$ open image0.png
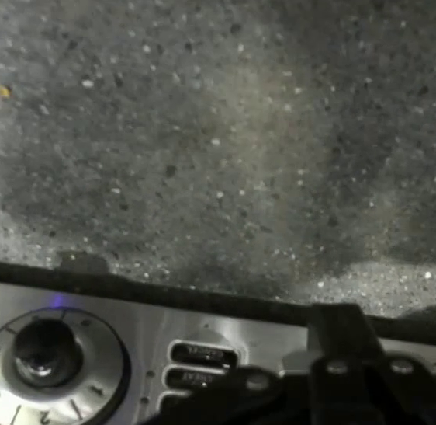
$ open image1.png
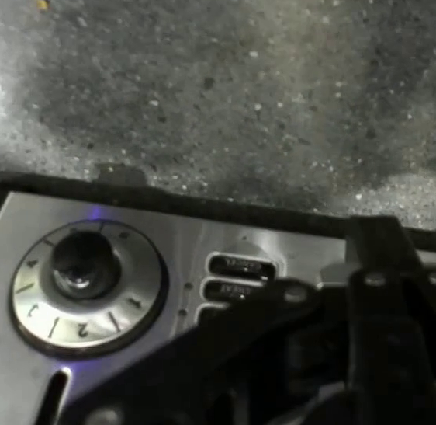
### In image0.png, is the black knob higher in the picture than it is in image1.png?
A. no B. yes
A. no

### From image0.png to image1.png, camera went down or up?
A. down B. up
A. down

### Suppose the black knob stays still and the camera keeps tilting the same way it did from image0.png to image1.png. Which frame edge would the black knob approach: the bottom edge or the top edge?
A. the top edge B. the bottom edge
A. the top edge

